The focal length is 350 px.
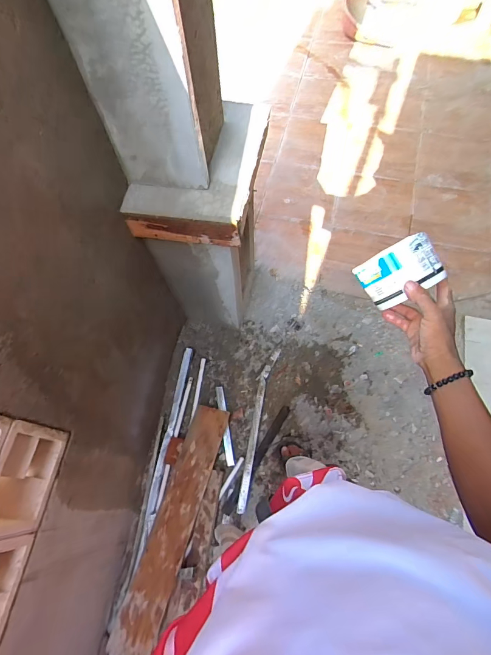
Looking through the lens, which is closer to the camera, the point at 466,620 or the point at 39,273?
the point at 466,620

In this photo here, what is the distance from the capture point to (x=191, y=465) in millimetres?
1209

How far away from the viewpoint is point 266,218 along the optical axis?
1.677 m

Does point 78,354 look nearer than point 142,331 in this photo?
Yes

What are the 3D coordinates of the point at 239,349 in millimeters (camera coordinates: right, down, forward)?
(-24, 88, 1444)

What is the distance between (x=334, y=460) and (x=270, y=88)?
6.634ft

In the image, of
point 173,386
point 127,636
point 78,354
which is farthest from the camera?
point 173,386

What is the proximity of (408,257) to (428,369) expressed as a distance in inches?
6.06

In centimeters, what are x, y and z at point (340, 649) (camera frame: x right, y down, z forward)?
(5.6, 19.0, 20.8)

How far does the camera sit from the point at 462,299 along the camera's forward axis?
1.509 metres

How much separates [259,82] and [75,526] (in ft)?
7.630

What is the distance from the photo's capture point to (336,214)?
1.716 m

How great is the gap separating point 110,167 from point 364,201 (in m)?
1.296

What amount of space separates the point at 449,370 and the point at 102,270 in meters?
0.728

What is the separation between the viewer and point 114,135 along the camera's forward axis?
2.547 feet

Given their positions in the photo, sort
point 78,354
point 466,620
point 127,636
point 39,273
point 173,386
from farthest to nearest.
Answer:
point 173,386 > point 127,636 > point 78,354 > point 39,273 > point 466,620

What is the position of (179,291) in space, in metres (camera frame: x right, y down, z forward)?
(-0.259, -0.142, 1.389)

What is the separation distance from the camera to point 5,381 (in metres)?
0.592

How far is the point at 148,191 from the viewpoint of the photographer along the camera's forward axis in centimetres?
88.2

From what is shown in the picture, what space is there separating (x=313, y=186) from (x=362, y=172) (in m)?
0.254

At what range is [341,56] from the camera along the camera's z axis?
2076 mm

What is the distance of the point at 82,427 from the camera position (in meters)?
0.838

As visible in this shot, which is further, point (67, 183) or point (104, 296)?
point (104, 296)
